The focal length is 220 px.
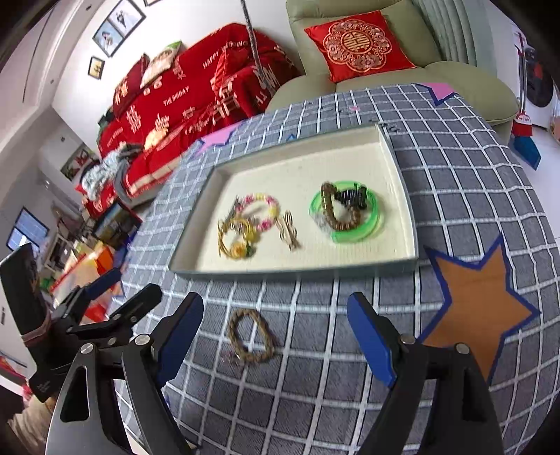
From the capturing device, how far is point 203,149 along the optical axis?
1.773 feet

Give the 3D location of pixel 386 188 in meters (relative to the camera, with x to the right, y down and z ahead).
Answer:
(0.133, -0.059, 0.225)

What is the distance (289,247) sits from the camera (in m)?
0.238

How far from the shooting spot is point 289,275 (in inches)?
7.82

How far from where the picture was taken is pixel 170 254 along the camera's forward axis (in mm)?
345

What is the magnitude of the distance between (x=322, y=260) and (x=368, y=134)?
0.197 metres

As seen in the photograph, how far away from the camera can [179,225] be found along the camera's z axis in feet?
1.245

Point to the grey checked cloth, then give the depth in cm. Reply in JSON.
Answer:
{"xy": [455, 181], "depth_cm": 18.5}

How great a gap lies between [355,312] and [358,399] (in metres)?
0.101

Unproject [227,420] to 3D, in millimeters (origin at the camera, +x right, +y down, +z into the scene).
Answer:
(-48, 187, 159)

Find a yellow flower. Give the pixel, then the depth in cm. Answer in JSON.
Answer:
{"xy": [237, 245], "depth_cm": 26.0}

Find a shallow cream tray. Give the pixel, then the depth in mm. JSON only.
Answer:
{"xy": [402, 196], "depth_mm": 190}

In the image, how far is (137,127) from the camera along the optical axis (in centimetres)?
163.0

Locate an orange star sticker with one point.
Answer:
(483, 308)

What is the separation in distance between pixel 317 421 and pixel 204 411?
0.417 feet

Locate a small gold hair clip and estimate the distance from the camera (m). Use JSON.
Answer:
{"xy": [289, 230], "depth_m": 0.249}

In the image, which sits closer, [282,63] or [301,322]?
[301,322]

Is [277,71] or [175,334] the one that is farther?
[277,71]

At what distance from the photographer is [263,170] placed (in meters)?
0.344

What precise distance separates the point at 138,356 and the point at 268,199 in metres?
0.249

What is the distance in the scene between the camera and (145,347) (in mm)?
66

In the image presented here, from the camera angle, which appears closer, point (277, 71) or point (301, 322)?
point (301, 322)

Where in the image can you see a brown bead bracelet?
(329, 215)
